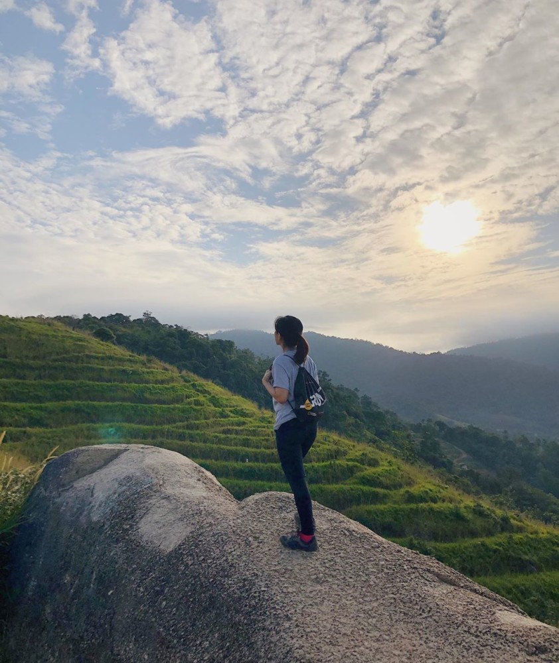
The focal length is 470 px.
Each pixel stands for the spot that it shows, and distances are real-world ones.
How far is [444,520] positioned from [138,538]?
15509 millimetres

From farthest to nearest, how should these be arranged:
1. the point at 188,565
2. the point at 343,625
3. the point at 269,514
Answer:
the point at 269,514 → the point at 188,565 → the point at 343,625

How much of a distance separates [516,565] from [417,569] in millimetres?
13930

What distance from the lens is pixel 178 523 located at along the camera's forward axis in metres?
5.65

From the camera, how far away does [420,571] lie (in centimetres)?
520

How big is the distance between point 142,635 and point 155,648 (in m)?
0.23

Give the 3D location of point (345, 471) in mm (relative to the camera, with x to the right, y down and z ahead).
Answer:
(2926, 6220, 20859)

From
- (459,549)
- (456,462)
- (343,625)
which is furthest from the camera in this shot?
(456,462)

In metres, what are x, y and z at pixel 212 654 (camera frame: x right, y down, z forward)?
(-0.58, 2.82, 4.10)

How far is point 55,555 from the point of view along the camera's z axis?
19.4 ft

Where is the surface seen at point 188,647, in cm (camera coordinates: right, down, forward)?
(-82, 286, 426)

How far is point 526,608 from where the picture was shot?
42.2 ft

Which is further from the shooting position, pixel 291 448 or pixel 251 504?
pixel 251 504

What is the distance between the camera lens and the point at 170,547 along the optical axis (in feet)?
17.3

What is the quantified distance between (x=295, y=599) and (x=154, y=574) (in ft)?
5.28

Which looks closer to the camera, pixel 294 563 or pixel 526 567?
pixel 294 563

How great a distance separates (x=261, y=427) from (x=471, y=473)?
17484 millimetres

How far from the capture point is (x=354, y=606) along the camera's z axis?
4.47 meters

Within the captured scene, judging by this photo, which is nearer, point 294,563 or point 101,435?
point 294,563

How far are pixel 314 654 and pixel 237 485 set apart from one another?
1479cm

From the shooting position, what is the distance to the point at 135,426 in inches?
866

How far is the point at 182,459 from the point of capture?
26.1 feet

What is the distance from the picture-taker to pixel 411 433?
4728 centimetres
